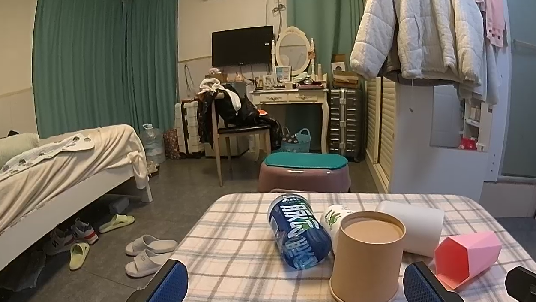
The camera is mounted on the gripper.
If the pink faceted cup at (468, 252) shifted slightly right in the frame, would the horizontal distance between the pink faceted cup at (468, 252) and the blue printed cup at (300, 237) shrink?
[1] yes
[2] no
[2] no
Picture this frame reflected across its horizontal center line. On which side of the pink faceted cup at (468, 252), right or left, does the blue printed cup at (300, 237) land?
[1] left
[2] right
[1] left
